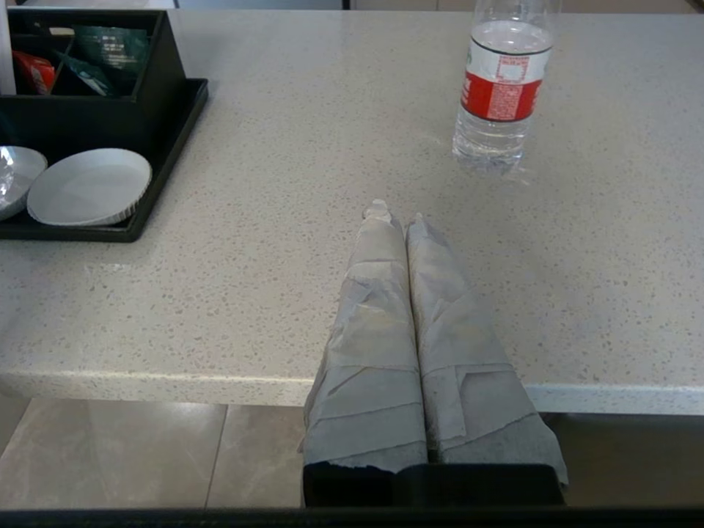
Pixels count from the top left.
> Tell me: the spot at pixel [333, 114] or the spot at pixel [269, 232], which is nearer the camera?
spot at pixel [269, 232]
> I'm wondering how far the spot at pixel [160, 317] is from the spot at pixel [491, 152]. [inches]
12.4
> Depth to the spot at pixel [208, 360], please. [inches]
12.7
> Could you tell me how far apart the spot at pixel [333, 114] and the spot at pixel [208, 360] really are in inches?
11.8
